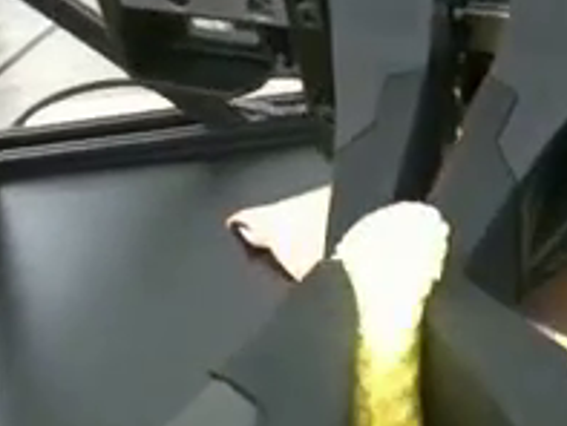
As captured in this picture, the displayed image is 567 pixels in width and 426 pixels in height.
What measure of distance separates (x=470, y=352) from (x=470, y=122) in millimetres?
62

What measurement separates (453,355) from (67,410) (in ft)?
1.252

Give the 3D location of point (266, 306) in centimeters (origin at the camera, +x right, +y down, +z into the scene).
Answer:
(-0.9, 4.8, 49.5)

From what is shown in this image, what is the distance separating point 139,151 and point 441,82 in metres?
0.574

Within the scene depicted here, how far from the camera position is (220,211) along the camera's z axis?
0.608 m

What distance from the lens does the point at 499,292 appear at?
134 millimetres

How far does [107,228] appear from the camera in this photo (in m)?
0.614

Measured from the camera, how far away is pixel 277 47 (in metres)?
0.212

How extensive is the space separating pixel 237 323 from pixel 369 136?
0.350m

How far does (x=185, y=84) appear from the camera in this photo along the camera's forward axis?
0.719 ft

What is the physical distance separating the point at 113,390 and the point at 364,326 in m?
0.371

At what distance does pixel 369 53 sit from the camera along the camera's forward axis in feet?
0.484

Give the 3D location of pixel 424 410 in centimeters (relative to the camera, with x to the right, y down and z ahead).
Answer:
(1.3, 1.9, 9.1)

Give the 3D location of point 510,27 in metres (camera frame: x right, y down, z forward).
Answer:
(0.035, -0.029, 0.142)

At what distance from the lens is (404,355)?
9.1cm

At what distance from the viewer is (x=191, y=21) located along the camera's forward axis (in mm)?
218

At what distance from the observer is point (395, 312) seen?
0.093 metres
